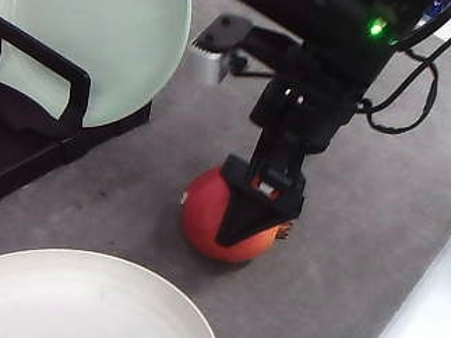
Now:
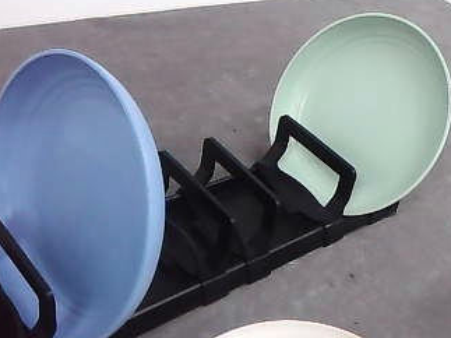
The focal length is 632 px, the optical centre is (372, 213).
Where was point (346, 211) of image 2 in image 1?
[86, 123]
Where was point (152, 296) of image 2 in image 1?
out of view
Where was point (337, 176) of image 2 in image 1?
[68, 83]
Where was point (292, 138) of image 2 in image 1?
[5, 42]
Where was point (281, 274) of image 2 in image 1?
[13, 201]
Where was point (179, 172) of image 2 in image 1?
out of view
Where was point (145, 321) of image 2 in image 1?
out of view
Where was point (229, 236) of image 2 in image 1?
out of view
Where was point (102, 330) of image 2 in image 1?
out of view
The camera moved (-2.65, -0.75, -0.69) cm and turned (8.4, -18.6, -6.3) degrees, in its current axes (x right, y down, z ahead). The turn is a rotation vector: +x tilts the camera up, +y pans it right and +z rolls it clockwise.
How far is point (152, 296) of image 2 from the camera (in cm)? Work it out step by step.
Match in image 1: out of view, so can't triangulate
Depth by eye ≈ 50.1 cm
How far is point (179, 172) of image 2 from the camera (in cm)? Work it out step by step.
Match in image 1: out of view, so can't triangulate
Depth by eye ≈ 52.6 cm
